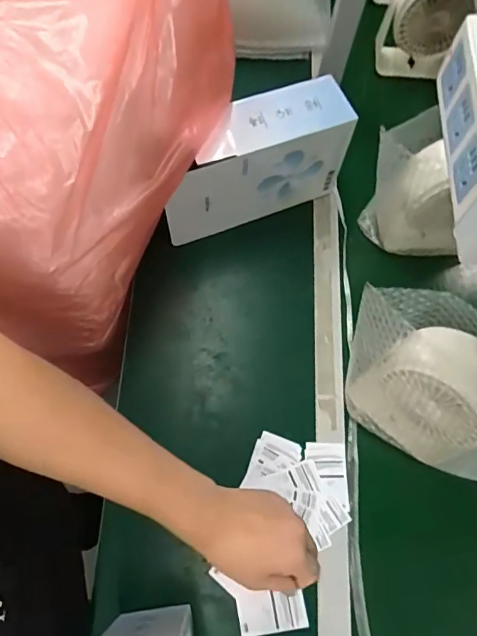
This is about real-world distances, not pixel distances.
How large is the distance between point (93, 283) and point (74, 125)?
15.6cm

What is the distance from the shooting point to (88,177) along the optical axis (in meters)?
0.426

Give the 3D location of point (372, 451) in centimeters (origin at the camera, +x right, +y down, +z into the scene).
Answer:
(24.6, 25.2, 83.1)

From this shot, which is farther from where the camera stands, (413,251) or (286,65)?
(286,65)

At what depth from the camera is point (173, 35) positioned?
53.8 centimetres

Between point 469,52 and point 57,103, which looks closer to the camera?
point 469,52

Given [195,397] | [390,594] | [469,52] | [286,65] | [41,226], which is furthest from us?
[286,65]

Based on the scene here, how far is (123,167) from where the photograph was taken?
1.564 feet

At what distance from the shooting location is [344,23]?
76.5cm

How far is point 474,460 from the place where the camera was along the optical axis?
0.584m

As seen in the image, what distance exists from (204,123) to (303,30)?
459mm

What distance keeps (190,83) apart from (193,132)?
0.061m

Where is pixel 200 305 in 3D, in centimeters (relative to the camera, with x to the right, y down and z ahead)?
(-6.4, -1.7, 71.5)

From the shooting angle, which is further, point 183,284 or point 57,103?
point 183,284

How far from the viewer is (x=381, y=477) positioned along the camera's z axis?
81.5 centimetres

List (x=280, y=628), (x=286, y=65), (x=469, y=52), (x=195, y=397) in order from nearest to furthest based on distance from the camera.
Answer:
(x=469, y=52), (x=280, y=628), (x=195, y=397), (x=286, y=65)

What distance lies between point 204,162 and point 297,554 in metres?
0.499

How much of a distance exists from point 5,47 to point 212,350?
1.454 ft

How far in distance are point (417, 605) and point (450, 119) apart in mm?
725

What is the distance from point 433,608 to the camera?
700 mm

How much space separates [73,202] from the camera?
41.0cm

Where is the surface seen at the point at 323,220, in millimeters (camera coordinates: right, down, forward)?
(138, -161, 767)

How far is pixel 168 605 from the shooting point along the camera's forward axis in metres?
0.542
